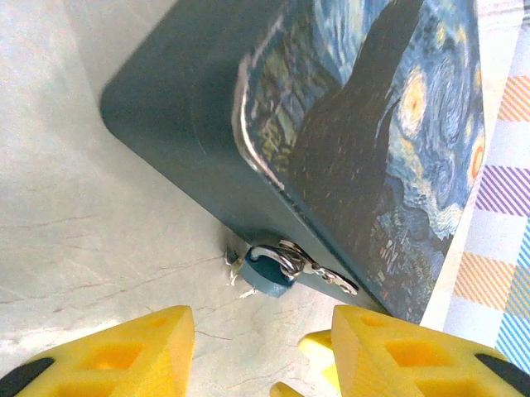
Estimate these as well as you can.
Determine if the small silvery key @ column 233, row 261 is positioned left of the end effector. Return a boolean.
true

fingers to the small blue padlock @ column 266, row 272 how far
5 centimeters

